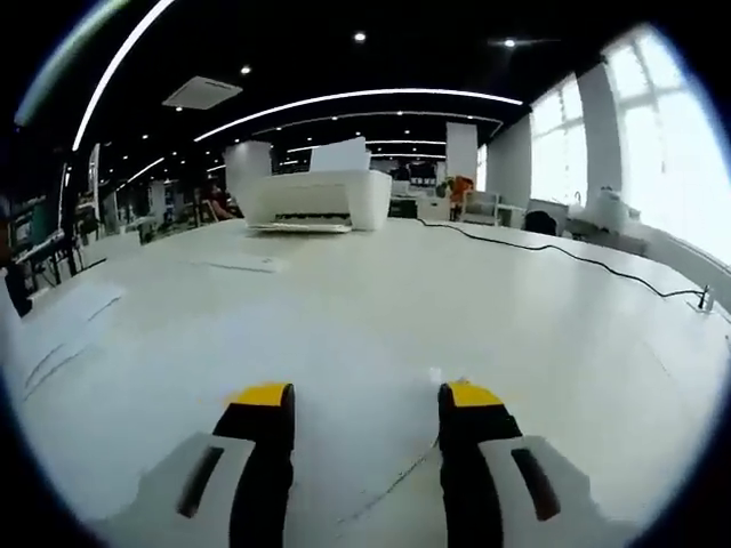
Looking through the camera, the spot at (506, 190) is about 438.4 cm away.
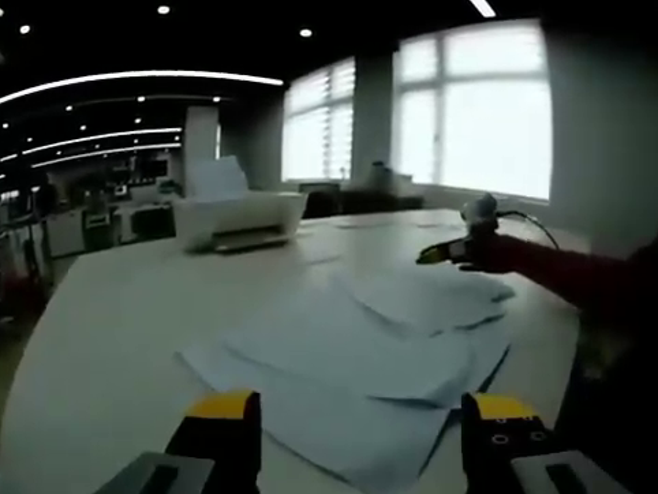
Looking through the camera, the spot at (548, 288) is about 40.4 cm away.
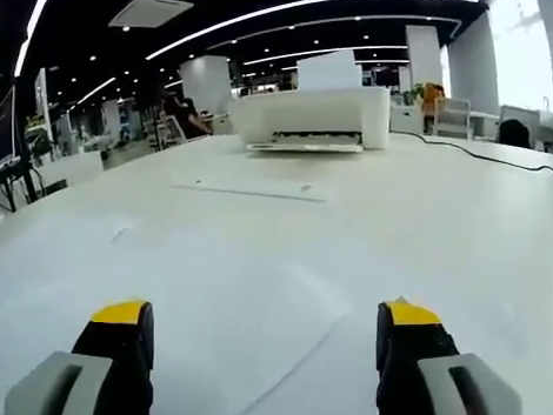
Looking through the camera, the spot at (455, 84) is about 416.1 cm away.
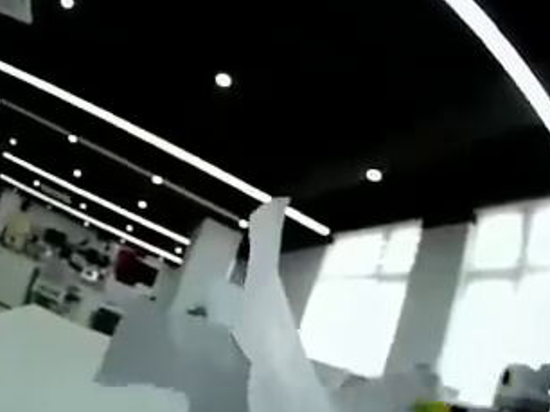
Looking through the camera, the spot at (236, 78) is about 330.7 cm away.
